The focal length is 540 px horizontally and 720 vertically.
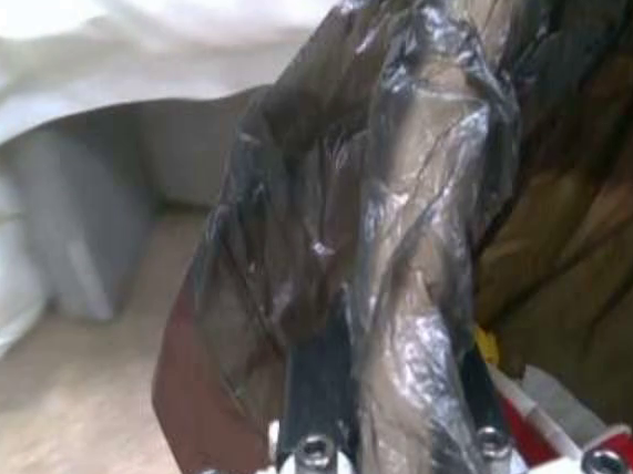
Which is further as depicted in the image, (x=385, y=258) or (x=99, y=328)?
(x=99, y=328)

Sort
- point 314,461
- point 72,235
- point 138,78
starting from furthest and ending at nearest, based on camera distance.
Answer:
point 72,235, point 138,78, point 314,461

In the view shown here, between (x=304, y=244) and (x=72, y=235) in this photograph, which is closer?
(x=304, y=244)

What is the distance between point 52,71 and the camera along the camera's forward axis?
13.82 inches

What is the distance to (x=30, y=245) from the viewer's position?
511mm

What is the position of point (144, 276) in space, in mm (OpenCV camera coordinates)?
(-196, 35, 620)

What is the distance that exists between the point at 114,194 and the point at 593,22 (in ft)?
1.72

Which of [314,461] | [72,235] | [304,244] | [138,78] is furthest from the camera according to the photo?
[72,235]

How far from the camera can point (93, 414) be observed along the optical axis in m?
0.53

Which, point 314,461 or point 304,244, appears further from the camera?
point 304,244

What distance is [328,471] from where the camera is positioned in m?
0.09

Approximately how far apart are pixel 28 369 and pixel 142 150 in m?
0.21

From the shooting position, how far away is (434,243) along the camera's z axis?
3.82 inches

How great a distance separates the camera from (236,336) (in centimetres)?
15.7

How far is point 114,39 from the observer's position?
33.1 centimetres

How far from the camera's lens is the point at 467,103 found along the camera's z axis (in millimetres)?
103

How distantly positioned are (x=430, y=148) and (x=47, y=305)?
0.59 meters

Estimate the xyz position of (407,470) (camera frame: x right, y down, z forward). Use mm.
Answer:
(15, 29, 88)

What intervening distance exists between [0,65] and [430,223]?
1.121ft

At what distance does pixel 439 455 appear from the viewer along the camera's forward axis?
8.7 cm

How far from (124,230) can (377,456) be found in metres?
0.56

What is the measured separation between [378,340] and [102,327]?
551 mm

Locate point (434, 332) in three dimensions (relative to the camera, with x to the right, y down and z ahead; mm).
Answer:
(20, 13, 94)
